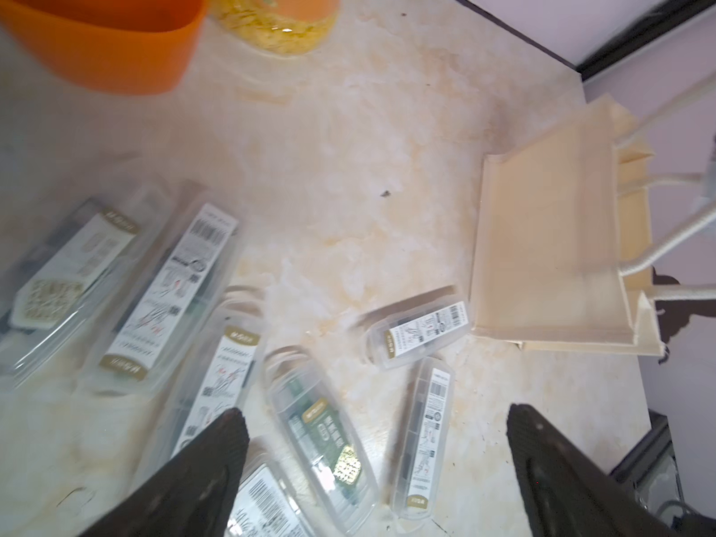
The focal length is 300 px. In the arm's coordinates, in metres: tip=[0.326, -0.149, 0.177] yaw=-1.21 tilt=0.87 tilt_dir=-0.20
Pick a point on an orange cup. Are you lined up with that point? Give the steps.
Orange cup: at (116, 45)
Going straight down, the gripper lands at: (262, 374)
Gap right in the picture ≈ -0.102 m
Gap up in the picture ≈ 0.163 m
Picture right, in the arm's axes = (cos(yaw), sin(yaw)) = (cos(-1.21), sin(-1.21)) = (0.353, -0.936)
Picture up, in the arm's axes = (-sin(yaw), cos(yaw)) = (0.936, 0.353)
Move = gap right × picture right + gap up × picture up = -0.102 × (0.353, -0.936) + 0.163 × (0.936, 0.353) = (0.117, 0.153) m
Target = tip + move = (0.326, -0.149) + (0.117, 0.153) = (0.443, 0.004) m
Distance to move = √(0.117² + 0.153²) = 0.193 m
Lined up (within 0.02 m)? 0.193 ≥ 0.02, so no
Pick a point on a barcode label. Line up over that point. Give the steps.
Barcode label: at (208, 232)
Going straight down, the gripper lands at: (262, 374)
Gap right in the picture ≈ -0.049 m
Gap up in the picture ≈ 0.092 m
Picture right, in the arm's axes = (cos(yaw), sin(yaw)) = (cos(-1.21), sin(-1.21)) = (0.353, -0.936)
Picture up, in the arm's axes = (-sin(yaw), cos(yaw)) = (0.936, 0.353)
Move = gap right × picture right + gap up × picture up = -0.049 × (0.353, -0.936) + 0.092 × (0.936, 0.353) = (0.069, 0.078) m
Target = tip + move = (0.326, -0.149) + (0.069, 0.078) = (0.395, -0.071) m
Distance to move = √(0.069² + 0.078²) = 0.104 m
Lined up before moving (within 0.02 m)? 0.104 ≥ 0.02, so no
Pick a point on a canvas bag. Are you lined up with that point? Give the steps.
Canvas bag: at (557, 295)
Going straight down, the gripper lands at: (262, 374)
Gap right in the picture ≈ 0.242 m
Gap up in the picture ≈ 0.060 m
Picture right, in the arm's axes = (cos(yaw), sin(yaw)) = (cos(-1.21), sin(-1.21)) = (0.353, -0.936)
Picture up, in the arm's axes = (-sin(yaw), cos(yaw)) = (0.936, 0.353)
Move = gap right × picture right + gap up × picture up = 0.242 × (0.353, -0.936) + 0.060 × (0.936, 0.353) = (0.142, -0.205) m
Target = tip + move = (0.326, -0.149) + (0.142, -0.205) = (0.468, -0.354) m
Distance to move = √(0.142² + (-0.205)²) = 0.249 m
Lined up (within 0.02 m)? 0.249 ≥ 0.02, so no
